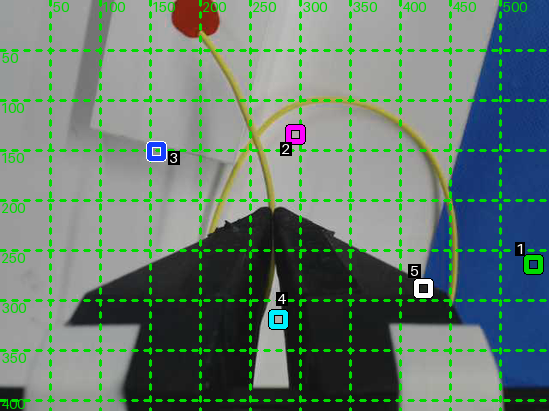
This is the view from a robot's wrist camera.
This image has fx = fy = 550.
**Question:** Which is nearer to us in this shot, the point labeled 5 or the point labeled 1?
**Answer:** Of the point labeled 1 and the point labeled 5, the one nearer the lens is the point labeled 5.

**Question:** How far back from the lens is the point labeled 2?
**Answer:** From the viewpoint of this photo, the point labeled 2 is 9.1 in away.

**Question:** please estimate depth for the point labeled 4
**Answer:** Along the camera's viewing axis, the point labeled 4 is 9.5 in out.

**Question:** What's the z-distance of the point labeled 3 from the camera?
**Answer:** The camera is separated from the point labeled 3 by 8.8 in.

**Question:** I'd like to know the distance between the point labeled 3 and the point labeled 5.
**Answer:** Measured in 3D, the distance from the point labeled 3 to the point labeled 5 is 6.5 in.

